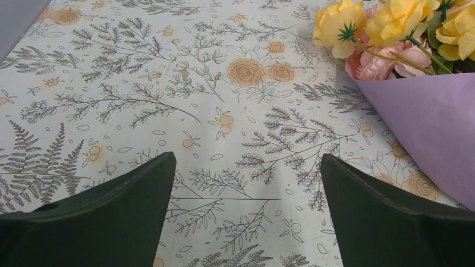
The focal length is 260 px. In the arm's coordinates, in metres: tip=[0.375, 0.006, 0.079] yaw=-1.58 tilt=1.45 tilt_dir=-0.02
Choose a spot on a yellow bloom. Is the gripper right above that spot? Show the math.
Yellow bloom: at (342, 15)
Going straight down, the gripper lands at: (241, 196)
Gap right in the image: about 0.091 m
Gap up in the image: about 0.165 m
Image right, in the arm's axes = (cos(yaw), sin(yaw)) = (cos(-1.58), sin(-1.58)) = (-0.009, -1.000)
Image up, in the arm's axes = (-sin(yaw), cos(yaw)) = (1.000, -0.009)
Move = gap right * image right + gap up * image up = 0.091 * (-0.009, -1.000) + 0.165 * (1.000, -0.009) = (0.164, -0.092) m
New position = tip + move = (0.375, 0.006) + (0.164, -0.092) = (0.539, -0.086) m
Distance to move = sqrt(0.164^2 + (-0.092)^2) = 0.188 m
Lined up (within 0.02 m)? 0.188 >= 0.02, so no
